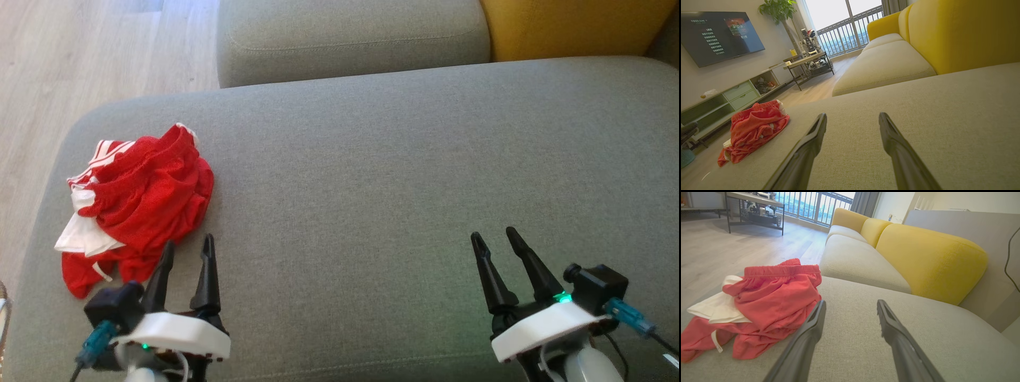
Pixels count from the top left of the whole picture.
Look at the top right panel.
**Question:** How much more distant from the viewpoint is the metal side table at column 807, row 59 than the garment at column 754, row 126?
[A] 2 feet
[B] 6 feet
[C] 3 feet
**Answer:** B

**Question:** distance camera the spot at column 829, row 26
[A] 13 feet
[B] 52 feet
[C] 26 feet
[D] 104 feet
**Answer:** A

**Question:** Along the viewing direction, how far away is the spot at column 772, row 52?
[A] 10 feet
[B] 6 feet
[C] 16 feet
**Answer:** A

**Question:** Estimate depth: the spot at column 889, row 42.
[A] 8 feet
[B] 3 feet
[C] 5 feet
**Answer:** C

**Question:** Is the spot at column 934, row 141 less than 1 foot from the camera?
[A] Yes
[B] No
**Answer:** A

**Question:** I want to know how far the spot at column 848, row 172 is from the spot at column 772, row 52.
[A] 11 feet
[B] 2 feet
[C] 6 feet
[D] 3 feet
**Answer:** A

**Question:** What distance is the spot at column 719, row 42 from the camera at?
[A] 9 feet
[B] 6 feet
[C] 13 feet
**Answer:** B

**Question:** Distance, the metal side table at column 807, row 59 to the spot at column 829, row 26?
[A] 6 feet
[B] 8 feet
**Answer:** B

